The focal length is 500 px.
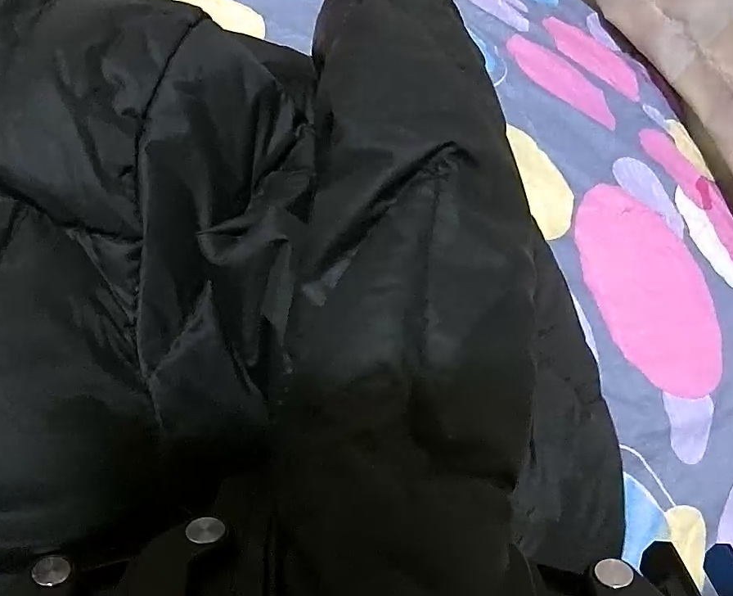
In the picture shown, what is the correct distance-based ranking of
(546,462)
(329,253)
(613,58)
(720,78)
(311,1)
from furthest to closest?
(613,58) > (720,78) > (311,1) > (546,462) > (329,253)

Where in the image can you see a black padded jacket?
(74, 243)

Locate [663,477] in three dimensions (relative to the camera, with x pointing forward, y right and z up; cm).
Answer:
(24.2, 17.4, -10.2)

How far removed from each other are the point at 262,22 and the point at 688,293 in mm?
375

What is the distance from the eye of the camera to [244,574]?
66 millimetres

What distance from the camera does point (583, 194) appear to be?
1.110 ft

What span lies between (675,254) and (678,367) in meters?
0.113

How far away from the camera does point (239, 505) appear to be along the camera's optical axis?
0.080 meters

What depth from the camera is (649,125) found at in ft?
1.605

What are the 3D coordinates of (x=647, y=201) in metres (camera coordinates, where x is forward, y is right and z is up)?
(0.376, 0.240, 0.083)

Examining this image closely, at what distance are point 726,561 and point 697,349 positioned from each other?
0.563 feet

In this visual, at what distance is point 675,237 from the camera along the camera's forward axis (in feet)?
1.214

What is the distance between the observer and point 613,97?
0.483m

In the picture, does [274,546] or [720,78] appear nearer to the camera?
[274,546]

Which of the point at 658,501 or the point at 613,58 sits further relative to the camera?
the point at 613,58

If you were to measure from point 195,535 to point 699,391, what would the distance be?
338 millimetres

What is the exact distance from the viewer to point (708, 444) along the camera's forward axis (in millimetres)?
270

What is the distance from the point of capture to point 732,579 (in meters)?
0.166
